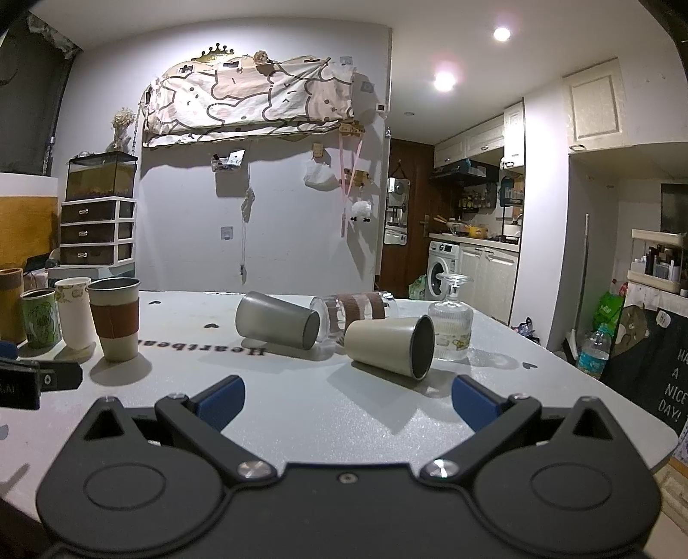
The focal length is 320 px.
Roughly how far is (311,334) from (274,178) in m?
0.987

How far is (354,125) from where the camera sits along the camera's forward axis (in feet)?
3.873

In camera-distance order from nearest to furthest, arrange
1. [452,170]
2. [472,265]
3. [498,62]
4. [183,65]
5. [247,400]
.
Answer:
[247,400]
[183,65]
[498,62]
[472,265]
[452,170]

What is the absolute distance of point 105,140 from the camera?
103.5 centimetres

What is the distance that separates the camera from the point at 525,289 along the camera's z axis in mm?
1747

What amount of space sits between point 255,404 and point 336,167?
3.775ft

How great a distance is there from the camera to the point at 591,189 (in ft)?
4.420

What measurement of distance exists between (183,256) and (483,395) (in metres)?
1.399

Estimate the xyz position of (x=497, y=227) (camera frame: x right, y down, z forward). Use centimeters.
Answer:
(135.1, -66.1, 269.5)

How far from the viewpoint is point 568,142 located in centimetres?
126.5

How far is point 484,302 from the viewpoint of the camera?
87.33 inches

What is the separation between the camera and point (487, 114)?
2035 millimetres

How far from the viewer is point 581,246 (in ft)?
4.617

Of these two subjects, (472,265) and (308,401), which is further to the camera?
(472,265)

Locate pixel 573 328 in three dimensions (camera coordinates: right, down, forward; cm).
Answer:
(120.8, 16.2, 142.6)

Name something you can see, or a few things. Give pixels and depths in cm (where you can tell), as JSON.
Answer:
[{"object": "grey metal cup", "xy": [277, 320], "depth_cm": 44.4}, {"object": "upturned stemmed glass", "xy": [452, 320]}, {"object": "cream cup", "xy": [389, 346], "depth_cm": 36.8}, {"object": "white table", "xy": [301, 413], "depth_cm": 29.6}]

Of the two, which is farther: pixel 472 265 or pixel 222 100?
pixel 472 265

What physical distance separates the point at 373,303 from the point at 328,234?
87.7 centimetres
